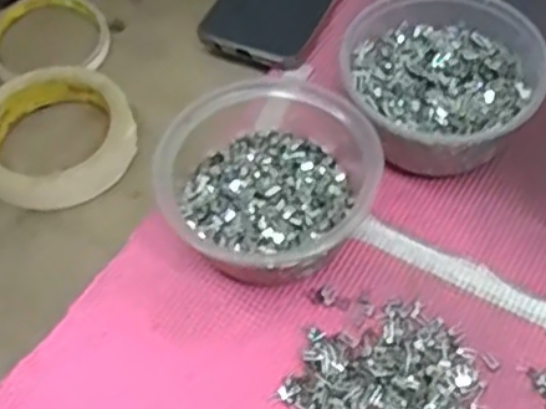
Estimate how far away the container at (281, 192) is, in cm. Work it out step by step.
Opposite edges: (151, 177), (382, 177)
Physical span ≈ 12.7 cm
Span in the image = 382 − 151 = 231 px
Focal length ≈ 770 px
Depth = focal length × physical span / span in the image = 770 × 12.7 / 231 = 42.3 cm
